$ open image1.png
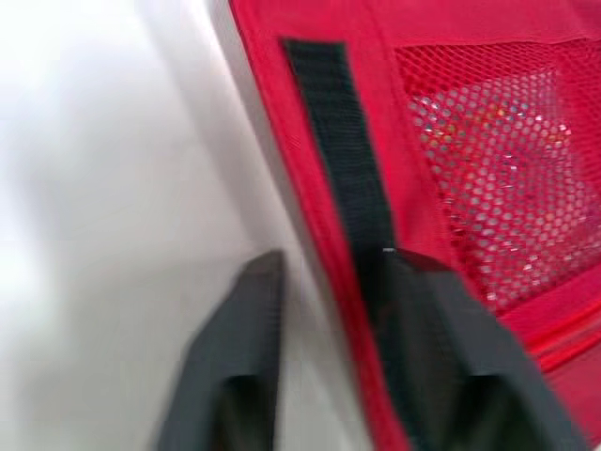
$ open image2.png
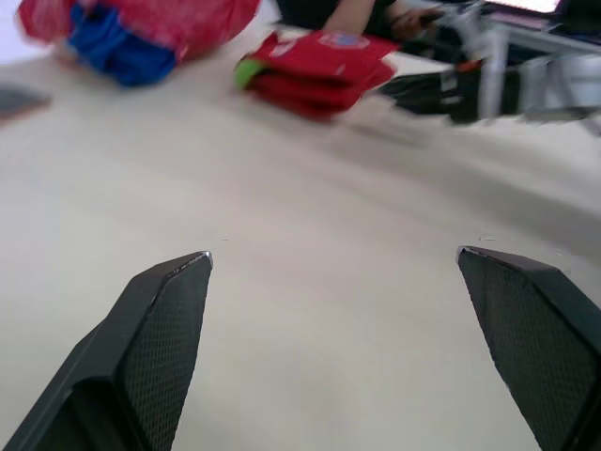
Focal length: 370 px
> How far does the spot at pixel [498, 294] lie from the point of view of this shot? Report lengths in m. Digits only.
0.084
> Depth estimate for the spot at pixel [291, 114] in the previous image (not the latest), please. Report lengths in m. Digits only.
0.097
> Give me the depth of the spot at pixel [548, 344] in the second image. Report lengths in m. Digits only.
0.066
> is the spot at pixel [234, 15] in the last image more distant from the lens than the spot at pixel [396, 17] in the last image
Nope.
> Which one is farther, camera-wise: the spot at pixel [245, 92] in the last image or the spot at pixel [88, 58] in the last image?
spot at pixel [245, 92] in the last image
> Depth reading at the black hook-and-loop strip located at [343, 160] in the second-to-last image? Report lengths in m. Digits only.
0.100
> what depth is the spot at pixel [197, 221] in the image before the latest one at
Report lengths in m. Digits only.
0.098
